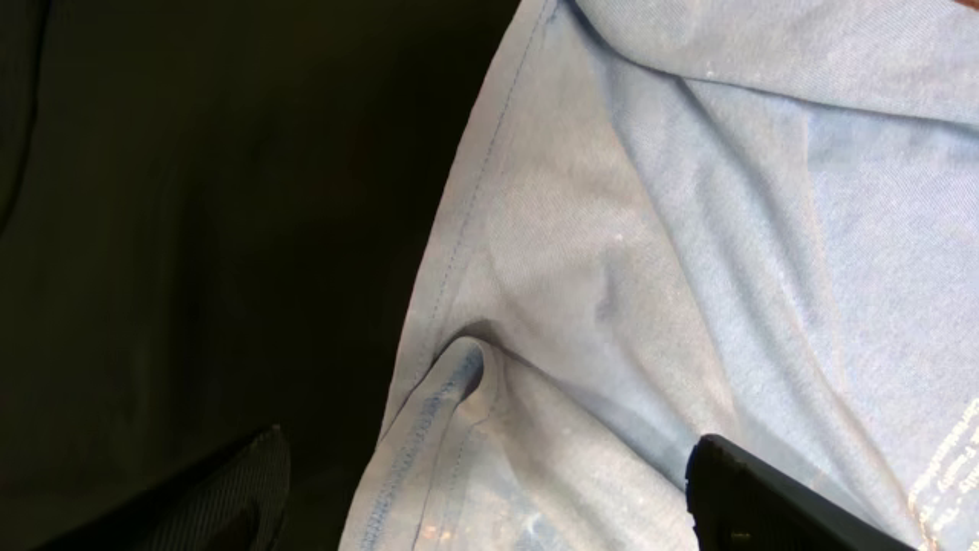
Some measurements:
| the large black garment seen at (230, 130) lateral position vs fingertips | 9 centimetres left |
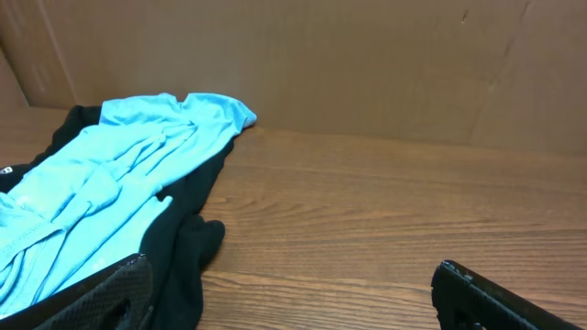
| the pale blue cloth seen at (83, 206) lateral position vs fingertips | 21 centimetres left |
